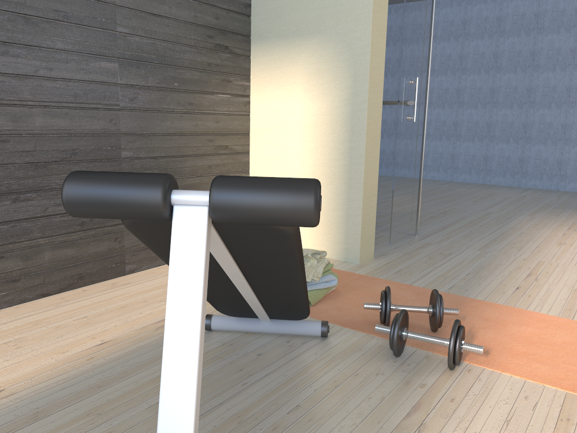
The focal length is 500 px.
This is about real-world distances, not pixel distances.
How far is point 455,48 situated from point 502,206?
327 centimetres

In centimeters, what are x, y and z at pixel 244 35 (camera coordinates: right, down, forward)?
(-29, -118, 326)

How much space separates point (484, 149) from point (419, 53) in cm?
458

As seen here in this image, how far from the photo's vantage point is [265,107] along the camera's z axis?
10.9ft

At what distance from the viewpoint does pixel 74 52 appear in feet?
7.66

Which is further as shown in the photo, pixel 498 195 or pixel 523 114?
pixel 523 114

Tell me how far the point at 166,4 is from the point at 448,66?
19.7 feet

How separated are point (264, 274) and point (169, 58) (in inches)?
75.8

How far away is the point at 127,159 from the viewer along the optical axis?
2.64m

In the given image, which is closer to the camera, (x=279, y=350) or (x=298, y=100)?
(x=279, y=350)

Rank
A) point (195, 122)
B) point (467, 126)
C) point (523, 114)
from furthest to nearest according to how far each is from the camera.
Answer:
1. point (467, 126)
2. point (523, 114)
3. point (195, 122)

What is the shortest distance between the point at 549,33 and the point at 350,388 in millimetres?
6956

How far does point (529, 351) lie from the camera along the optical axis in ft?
6.27

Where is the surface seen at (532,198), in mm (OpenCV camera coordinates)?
(3016, -227, 6183)

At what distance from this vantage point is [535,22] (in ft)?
22.8

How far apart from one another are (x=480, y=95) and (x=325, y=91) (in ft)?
17.4

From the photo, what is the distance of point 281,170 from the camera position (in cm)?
331

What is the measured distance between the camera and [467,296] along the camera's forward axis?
252cm

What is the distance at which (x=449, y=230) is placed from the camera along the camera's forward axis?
4.14 metres

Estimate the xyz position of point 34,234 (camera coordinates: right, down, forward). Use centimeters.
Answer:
(-116, 8, 228)

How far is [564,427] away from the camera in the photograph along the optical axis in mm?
1435

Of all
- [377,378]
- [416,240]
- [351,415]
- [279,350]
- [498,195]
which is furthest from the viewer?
[498,195]

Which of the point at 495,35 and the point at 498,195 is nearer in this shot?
the point at 498,195
